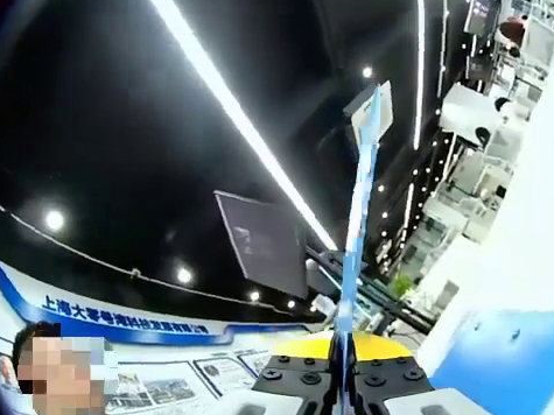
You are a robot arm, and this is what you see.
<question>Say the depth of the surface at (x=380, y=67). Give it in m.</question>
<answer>Close to 2.95 m.</answer>
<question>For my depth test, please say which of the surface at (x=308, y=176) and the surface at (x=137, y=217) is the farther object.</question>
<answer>It's the surface at (x=308, y=176).</answer>
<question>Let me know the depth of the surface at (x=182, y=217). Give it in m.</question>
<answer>Depth: 2.36 m.</answer>
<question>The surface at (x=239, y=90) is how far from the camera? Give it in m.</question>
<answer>Somewhere near 2.13 m.</answer>
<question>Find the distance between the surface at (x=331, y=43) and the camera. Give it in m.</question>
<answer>Looks like 2.35 m.</answer>
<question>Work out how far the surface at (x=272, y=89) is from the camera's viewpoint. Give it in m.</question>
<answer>2.32 m, roughly.</answer>
